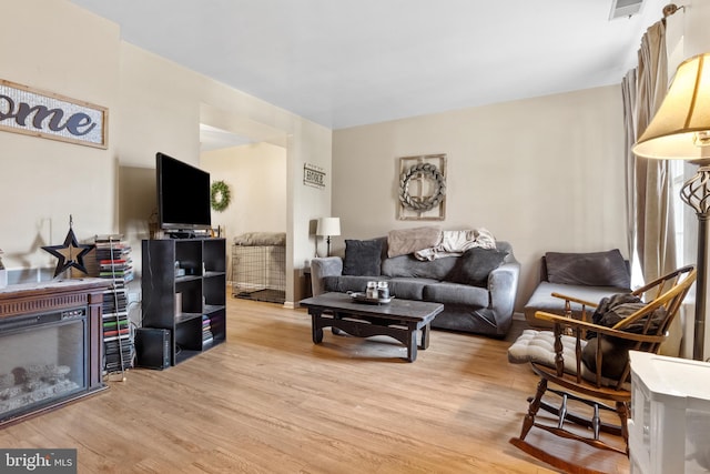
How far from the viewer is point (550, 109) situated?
4.05m

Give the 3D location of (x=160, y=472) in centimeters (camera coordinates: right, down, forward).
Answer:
(-82, 99, 152)

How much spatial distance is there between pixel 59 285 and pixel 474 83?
3869 millimetres

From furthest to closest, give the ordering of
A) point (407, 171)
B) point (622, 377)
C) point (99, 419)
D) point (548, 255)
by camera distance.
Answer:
point (407, 171)
point (548, 255)
point (99, 419)
point (622, 377)

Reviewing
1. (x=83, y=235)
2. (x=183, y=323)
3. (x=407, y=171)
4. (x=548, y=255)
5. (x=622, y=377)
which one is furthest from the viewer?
(x=407, y=171)

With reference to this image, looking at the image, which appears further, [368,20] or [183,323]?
[183,323]

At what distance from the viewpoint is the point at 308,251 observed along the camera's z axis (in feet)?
16.5

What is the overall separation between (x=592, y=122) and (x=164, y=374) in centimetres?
466

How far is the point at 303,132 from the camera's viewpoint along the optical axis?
16.1 feet

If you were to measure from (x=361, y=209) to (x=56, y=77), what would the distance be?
3.61 metres

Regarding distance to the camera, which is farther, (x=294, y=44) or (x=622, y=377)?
(x=294, y=44)

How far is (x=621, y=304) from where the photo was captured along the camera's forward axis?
5.65ft

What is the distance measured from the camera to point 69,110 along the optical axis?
8.03ft

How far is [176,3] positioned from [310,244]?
3180mm

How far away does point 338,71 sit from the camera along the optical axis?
11.3 ft

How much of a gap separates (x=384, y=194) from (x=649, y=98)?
3.16 m

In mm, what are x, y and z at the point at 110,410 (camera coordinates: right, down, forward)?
(-1388, 982, 2041)

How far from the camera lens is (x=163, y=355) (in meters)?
2.63

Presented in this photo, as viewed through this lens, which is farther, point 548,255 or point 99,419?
point 548,255

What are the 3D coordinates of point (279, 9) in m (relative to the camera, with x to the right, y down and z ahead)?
(-0.52, -1.56, 2.47)

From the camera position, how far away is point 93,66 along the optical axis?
8.45 ft

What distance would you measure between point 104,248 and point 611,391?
3071mm

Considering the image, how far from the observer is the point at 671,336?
2.10 meters
